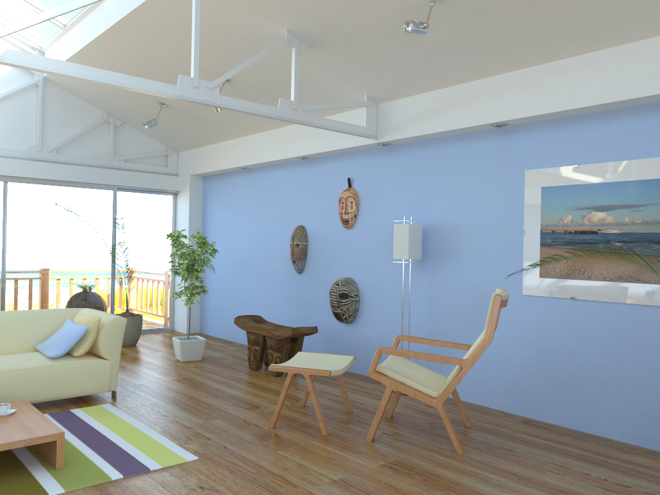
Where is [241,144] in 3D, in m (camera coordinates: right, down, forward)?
(-1.07, -1.25, 6.93)

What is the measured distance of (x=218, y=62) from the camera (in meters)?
5.36

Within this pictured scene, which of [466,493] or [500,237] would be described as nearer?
[466,493]

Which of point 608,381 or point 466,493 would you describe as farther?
point 608,381

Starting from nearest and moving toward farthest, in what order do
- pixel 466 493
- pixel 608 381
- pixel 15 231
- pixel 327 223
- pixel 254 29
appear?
pixel 466 493, pixel 608 381, pixel 254 29, pixel 327 223, pixel 15 231

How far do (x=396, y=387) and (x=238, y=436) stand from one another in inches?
42.3

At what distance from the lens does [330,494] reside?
2.86 metres

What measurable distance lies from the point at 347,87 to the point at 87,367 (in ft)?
10.4

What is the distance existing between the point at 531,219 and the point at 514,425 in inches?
59.0

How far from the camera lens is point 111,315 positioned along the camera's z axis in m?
4.62

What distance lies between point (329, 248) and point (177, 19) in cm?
259

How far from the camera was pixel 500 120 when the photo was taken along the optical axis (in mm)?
4250

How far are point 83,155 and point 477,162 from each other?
5179 mm

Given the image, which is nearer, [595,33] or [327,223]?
[595,33]

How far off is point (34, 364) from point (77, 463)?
50.3 inches

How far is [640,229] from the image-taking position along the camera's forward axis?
3.68 meters

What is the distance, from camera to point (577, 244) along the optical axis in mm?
3994

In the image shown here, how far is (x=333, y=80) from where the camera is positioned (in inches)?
199

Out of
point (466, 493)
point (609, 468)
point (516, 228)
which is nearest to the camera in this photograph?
point (466, 493)

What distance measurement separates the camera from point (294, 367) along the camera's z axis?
12.7ft

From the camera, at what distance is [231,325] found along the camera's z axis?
7.42 meters

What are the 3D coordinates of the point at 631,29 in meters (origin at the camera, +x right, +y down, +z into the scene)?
(1.83, -1.32, 3.46)

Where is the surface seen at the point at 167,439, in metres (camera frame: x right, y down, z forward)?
(-1.02, 1.20, 3.59)
